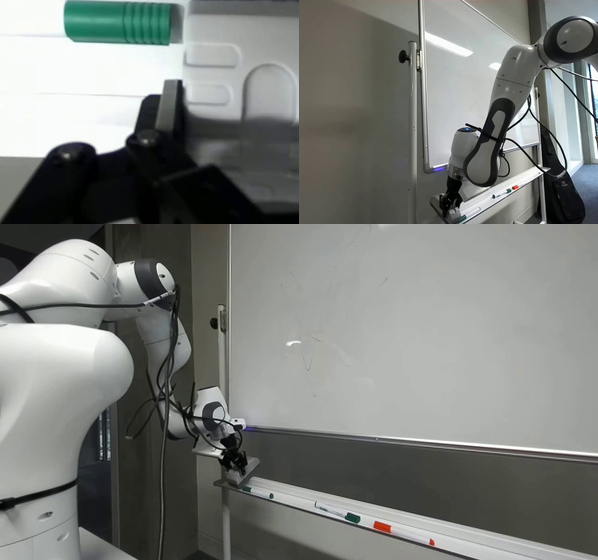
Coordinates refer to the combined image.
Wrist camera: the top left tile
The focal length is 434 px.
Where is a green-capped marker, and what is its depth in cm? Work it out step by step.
Position in the image: (116, 22)
Endpoints: (64, 20), (171, 24)
Span in pixels = √((171 − 64)² + (24 − 20)²) = 107 px
Real span ≈ 4.2 cm
Distance from the camera = focal length × real span / span in pixels = 434 × 4.2 / 107 = 17.0 cm
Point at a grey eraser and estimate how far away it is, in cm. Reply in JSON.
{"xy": [270, 69], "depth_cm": 15.6}
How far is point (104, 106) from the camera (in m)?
0.212
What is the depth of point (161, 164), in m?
0.115
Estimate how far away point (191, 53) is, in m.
0.154
